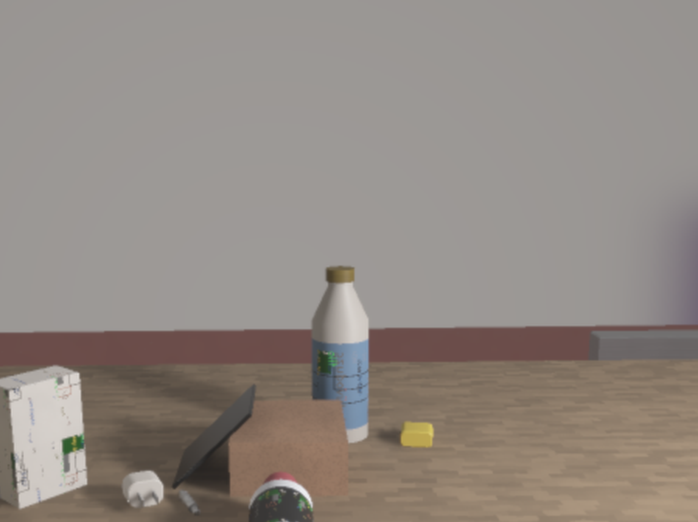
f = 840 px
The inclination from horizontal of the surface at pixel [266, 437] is 2 deg.
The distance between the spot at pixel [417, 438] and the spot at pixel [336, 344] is 13 centimetres.
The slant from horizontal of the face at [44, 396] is 90 deg.
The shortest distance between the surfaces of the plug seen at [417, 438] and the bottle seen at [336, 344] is 4 centimetres.
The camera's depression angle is 9 deg.
